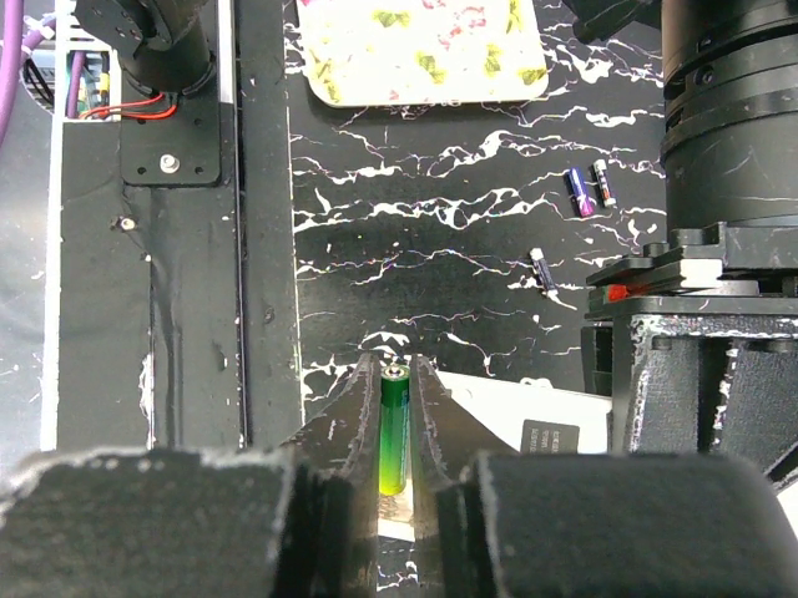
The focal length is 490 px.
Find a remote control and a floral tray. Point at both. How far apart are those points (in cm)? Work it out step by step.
Remote control: at (499, 405), depth ≈ 15.1 cm
Floral tray: at (424, 50), depth ≈ 42.9 cm
Difference in the image plane ≈ 25.6 cm
Depth difference = 42.9 - 15.1 = 27.8 cm
Total distance = sqrt(difference in the image plane^2 + depth difference^2) = sqrt(25.6^2 + 27.8^2) = 37.8 cm
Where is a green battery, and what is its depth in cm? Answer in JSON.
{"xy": [393, 429], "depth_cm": 13.8}
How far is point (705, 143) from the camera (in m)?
0.14
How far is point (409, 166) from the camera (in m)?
0.41
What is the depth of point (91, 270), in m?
0.35
